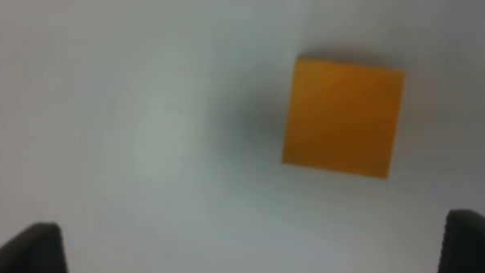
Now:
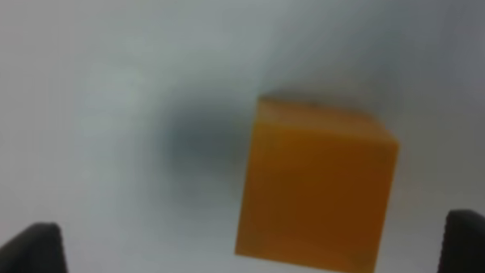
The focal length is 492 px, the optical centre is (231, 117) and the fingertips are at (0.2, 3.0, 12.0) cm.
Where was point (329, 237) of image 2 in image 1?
[353, 147]
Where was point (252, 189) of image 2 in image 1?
[294, 112]
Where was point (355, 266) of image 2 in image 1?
[373, 170]
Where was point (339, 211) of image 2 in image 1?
[360, 126]
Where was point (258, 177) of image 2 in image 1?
[299, 103]
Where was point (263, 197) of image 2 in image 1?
[302, 118]
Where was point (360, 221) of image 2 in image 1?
[376, 134]
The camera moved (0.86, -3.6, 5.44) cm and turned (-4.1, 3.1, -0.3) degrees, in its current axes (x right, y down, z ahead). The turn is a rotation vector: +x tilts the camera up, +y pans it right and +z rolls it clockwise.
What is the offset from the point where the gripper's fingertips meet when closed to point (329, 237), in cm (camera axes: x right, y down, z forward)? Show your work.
In image 1: (353, 147)
Lens distortion: small
Without the rotation = (353, 147) rotated by (4.1, -3.1, 0.3) degrees = (325, 112)
Disparity in y = 112 − 237 = -125 px
Pixels from centre = 112 − 117 = -5 px
Depth = (focal length × move down − pixels from centre × move ahead) ÷ disparity = (492 × (-3.6) − (-5) × 5.44) ÷ (-125) = (-1771.2 − (-27.2)) ÷ (-125) = -1744 ÷ (-125) = 14.0 cm
Right of the camera = (x − centre x) × depth ÷ focal length = (329 − 231) × 14.0 ÷ 492 = 2.8 cm
Down from the camera = (y − centre y) × depth ÷ focal length = (237 − 117) × 14.0 ÷ 492 = 3.4 cm
Offset = (right, down, depth) − fingertips = (2.8, 3.4, 14.0) − (0.2, 3.0, 12.0) = (2.6, 0.4, 2.0) cm
Would closing now pinch that exact spot? no
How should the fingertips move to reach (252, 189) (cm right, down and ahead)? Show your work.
In image 1: (294, 112)
Lens distortion: small
Without the rotation = (294, 112) rotated by (4.1, -3.1, 0.3) degrees = (267, 77)
Disparity in y = 77 − 189 = -112 px
Pixels from centre = 77 − 117 = -40 px
Depth = (focal length × move down − pixels from centre × move ahead) ÷ disparity = (492 × (-3.6) − (-40) × 5.44) ÷ (-112) = (-1771.2 − (-217.6)) ÷ (-112) = -1553.6 ÷ (-112) = 13.9 cm
Right of the camera = (x − centre x) × depth ÷ focal length = (252 − 231) × 13.9 ÷ 492 = 0.6 cm
Down from the camera = (y − centre y) × depth ÷ focal length = (189 − 117) × 13.9 ÷ 492 = 2.0 cm
Offset = (right, down, depth) − fingertips = (0.6, 2.0, 13.9) − (0.2, 3.0, 12.0) = (0.4, -1.0, 1.9) cm
Would closing now pinch that exact spot? no
